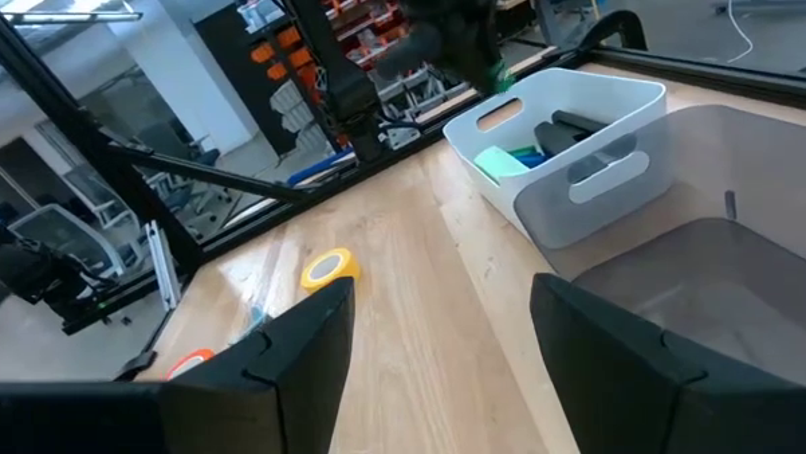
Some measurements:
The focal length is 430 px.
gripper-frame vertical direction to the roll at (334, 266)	down
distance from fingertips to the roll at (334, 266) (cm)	38
